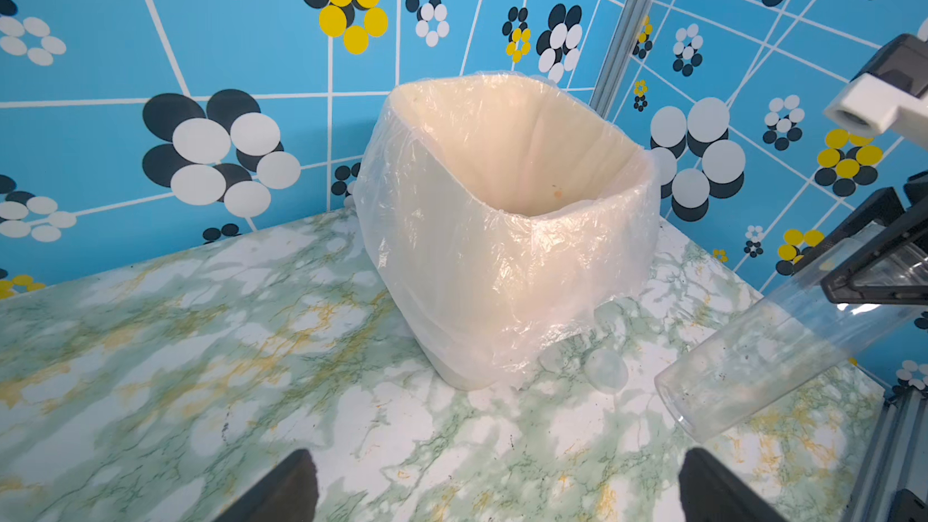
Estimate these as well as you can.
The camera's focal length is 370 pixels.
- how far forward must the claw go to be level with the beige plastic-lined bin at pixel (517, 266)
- 0.160 m
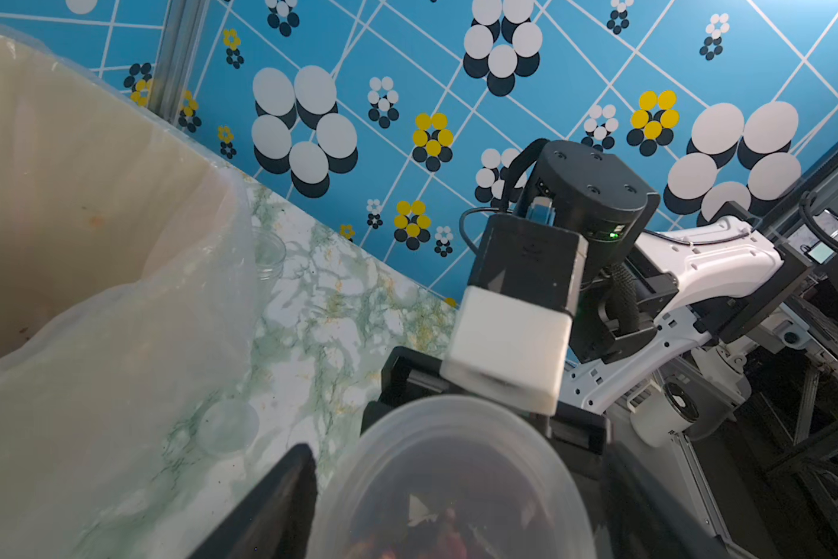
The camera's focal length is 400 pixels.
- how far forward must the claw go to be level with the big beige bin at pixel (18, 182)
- 0.217 m
